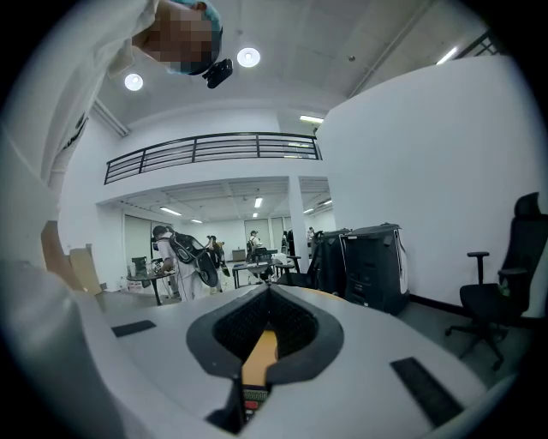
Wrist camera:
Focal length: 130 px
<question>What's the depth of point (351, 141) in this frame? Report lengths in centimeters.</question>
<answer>187.0 cm</answer>
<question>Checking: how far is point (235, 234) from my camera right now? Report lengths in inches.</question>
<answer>236.8 in</answer>
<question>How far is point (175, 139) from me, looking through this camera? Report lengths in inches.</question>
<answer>95.4 in</answer>
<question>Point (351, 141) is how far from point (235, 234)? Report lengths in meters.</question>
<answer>5.613 m</answer>
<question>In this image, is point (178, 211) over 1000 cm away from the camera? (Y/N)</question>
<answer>N</answer>
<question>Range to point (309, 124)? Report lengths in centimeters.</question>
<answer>459.9 cm</answer>
